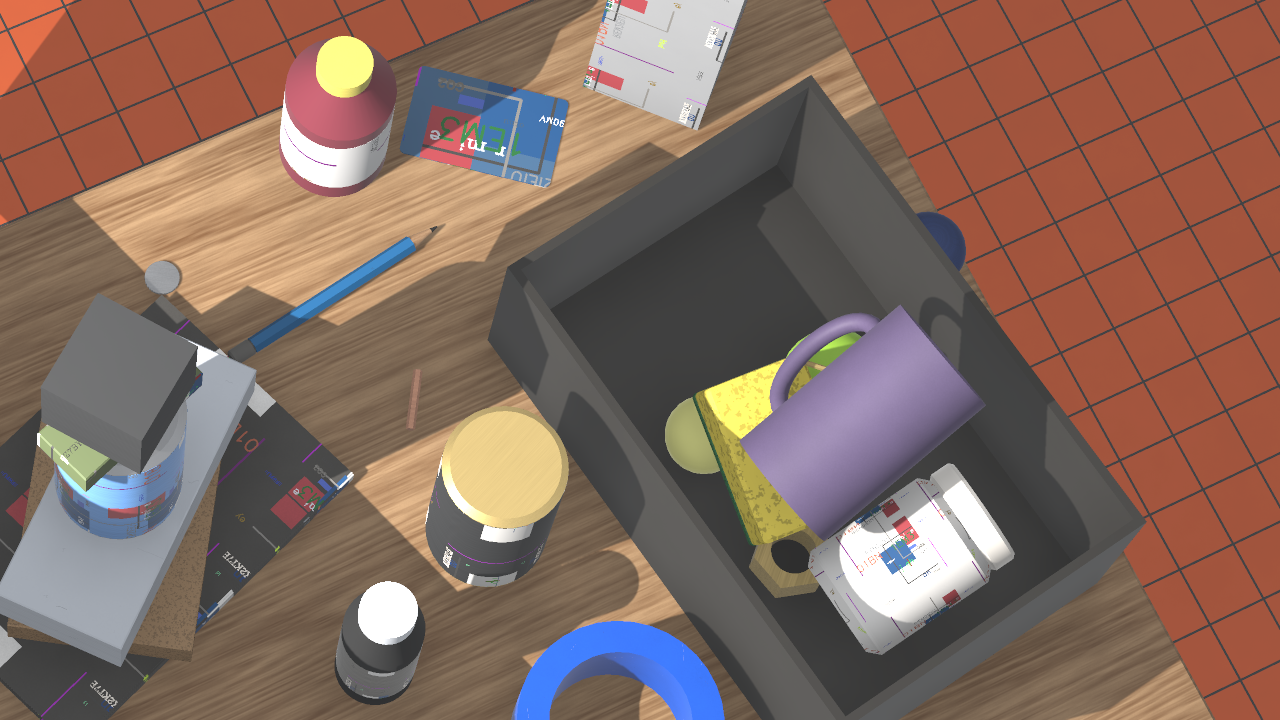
Taking depth into account, the cube at (x=118, y=383) and the bottle at (x=337, y=116) are 0.29 m apart.
The real-world distance between the jar at (x=910, y=559) and the spot at pixel (x=523, y=668) is approximately 0.22 m.
The distance from the camera to the bottle at (x=337, y=116) is 2.35 m.
In camera coordinates, the jar at (x=910, y=559) has a depth of 2.32 m.
